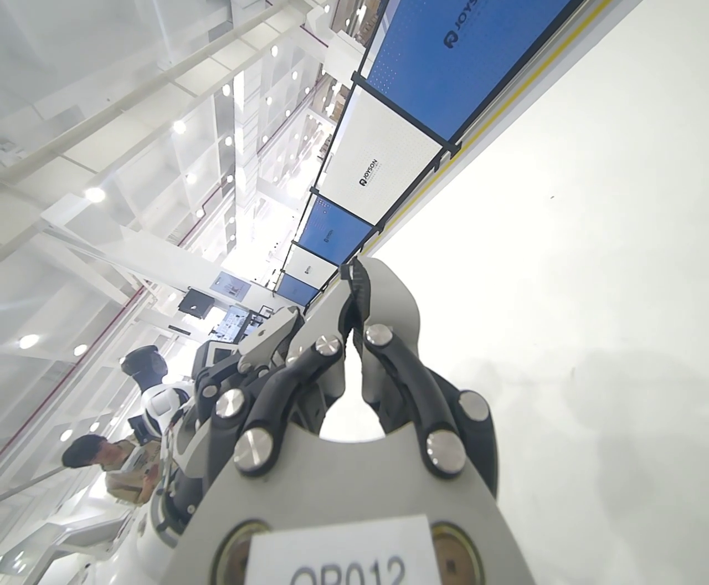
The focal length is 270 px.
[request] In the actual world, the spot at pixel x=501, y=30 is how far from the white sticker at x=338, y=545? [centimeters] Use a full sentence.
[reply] The spot at pixel x=501, y=30 and the white sticker at x=338, y=545 are 243.2 cm apart.
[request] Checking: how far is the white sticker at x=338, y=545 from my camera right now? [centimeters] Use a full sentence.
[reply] The white sticker at x=338, y=545 lies at roughly 4.7 cm from the camera.
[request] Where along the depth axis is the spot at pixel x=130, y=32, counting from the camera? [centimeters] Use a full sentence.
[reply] The distance from the camera to the spot at pixel x=130, y=32 is 326.9 cm.
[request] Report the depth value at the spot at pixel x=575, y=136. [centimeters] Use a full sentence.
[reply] From the lens, the spot at pixel x=575, y=136 is about 26.3 cm away.
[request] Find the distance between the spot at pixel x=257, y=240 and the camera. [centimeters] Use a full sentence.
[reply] From the lens, the spot at pixel x=257, y=240 is about 622.0 cm away.
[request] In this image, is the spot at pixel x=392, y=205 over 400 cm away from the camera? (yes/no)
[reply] no
